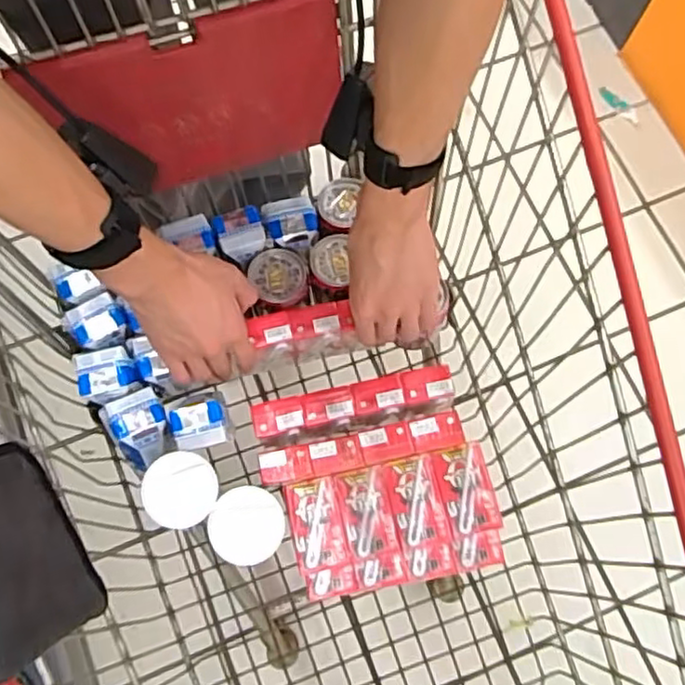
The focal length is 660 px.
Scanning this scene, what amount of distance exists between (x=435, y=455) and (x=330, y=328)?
16.2cm

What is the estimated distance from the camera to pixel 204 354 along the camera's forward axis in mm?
586

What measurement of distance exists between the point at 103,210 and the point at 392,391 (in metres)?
0.322

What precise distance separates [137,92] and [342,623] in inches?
20.38

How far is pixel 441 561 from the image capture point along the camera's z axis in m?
0.659

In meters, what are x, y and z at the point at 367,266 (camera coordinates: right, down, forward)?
(0.022, -0.066, 0.578)

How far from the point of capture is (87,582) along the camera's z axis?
44.6 cm

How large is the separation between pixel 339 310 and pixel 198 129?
21.6cm

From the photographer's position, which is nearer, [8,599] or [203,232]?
[8,599]

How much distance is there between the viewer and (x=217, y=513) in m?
0.586

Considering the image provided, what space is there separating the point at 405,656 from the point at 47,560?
0.399 meters

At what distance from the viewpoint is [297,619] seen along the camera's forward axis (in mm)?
683

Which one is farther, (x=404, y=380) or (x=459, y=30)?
(x=404, y=380)

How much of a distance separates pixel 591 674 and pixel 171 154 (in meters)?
0.621

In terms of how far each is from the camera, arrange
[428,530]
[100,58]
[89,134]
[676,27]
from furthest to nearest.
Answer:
1. [676,27]
2. [428,530]
3. [100,58]
4. [89,134]

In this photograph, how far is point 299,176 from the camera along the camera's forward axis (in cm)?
116.3

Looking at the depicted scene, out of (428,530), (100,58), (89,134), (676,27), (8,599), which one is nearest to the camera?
(8,599)

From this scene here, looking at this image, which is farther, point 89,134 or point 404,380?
point 404,380

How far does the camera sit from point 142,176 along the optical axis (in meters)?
0.501

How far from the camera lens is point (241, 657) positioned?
676 mm

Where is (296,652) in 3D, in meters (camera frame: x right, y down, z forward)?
(-0.046, 0.315, 0.673)

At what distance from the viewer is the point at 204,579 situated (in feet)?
2.235

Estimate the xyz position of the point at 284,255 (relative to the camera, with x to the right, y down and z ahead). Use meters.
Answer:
(-0.059, -0.089, 0.680)
